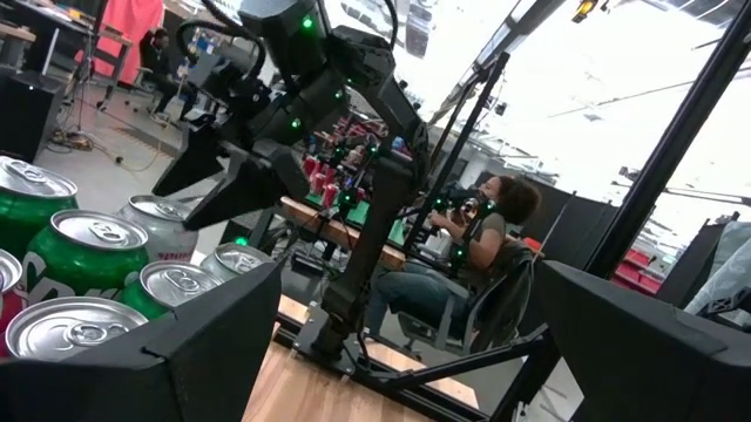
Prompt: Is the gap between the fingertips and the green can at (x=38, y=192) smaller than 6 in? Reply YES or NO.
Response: NO

